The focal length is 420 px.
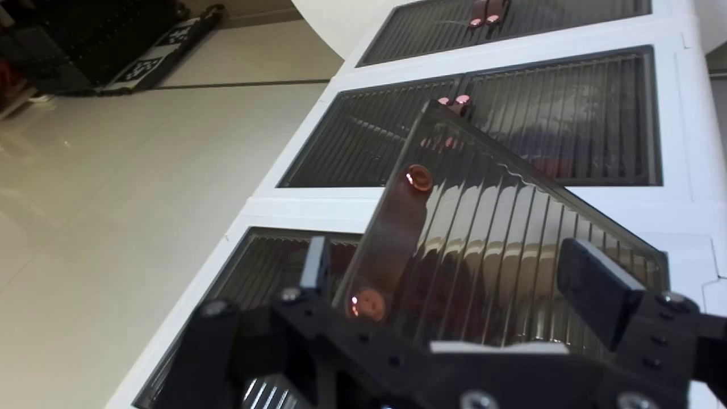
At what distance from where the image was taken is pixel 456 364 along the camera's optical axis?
0.085 m

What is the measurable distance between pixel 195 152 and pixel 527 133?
41.46 inches

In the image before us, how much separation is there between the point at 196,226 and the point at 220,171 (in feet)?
0.642

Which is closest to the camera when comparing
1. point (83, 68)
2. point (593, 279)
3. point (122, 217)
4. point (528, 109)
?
point (593, 279)

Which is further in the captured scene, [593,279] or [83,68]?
[83,68]

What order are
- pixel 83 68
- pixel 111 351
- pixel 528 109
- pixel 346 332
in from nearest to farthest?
pixel 346 332
pixel 528 109
pixel 111 351
pixel 83 68

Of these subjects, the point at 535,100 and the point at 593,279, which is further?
the point at 535,100

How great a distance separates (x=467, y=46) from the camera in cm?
57.2

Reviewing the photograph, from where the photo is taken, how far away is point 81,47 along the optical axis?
5.956 feet

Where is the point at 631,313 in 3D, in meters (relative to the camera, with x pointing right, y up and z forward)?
(0.078, -0.032, 0.122)

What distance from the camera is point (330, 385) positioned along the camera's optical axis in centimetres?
9.7

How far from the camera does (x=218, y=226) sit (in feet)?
3.117

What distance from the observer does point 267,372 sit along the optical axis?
113mm

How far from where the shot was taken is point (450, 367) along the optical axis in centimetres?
8.2

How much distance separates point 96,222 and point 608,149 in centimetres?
122.4

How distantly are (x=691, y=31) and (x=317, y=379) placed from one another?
1.611 feet

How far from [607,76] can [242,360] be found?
44.3 centimetres

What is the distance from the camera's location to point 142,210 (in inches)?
43.49

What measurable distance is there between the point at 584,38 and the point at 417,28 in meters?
0.286

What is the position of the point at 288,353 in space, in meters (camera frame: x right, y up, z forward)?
(-0.021, -0.040, 0.114)

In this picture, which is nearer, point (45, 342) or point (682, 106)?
point (682, 106)

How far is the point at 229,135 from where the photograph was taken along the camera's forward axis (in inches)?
48.38

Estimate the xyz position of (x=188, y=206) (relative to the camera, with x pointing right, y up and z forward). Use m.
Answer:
(-0.441, -0.002, 1.047)
